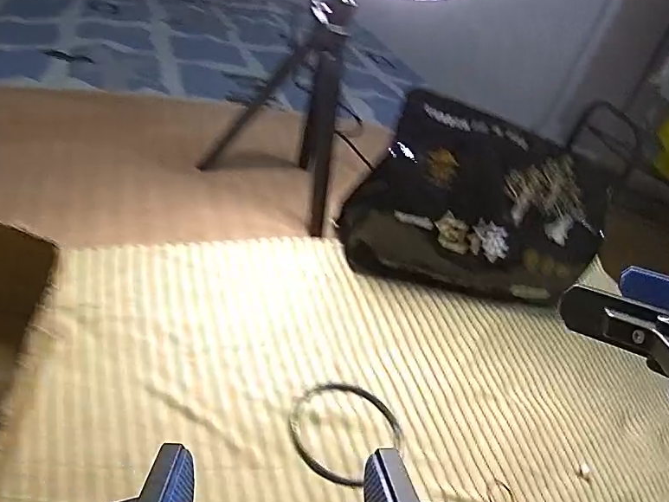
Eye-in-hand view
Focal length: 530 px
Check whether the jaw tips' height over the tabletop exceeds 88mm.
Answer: Yes
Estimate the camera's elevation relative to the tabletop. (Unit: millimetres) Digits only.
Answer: 244
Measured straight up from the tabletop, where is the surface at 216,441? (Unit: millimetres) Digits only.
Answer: 0
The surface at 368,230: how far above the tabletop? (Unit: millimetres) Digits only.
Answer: 37
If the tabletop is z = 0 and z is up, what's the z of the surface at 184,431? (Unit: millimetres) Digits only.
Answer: 0
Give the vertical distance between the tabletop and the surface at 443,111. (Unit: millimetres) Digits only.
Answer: 137
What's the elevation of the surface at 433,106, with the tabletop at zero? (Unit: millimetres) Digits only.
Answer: 138
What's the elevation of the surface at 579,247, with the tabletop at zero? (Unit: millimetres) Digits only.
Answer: 74
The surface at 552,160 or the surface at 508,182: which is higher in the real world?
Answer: surface at 552,160
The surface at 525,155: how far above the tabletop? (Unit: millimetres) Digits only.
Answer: 129
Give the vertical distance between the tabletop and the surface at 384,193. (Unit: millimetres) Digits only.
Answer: 70
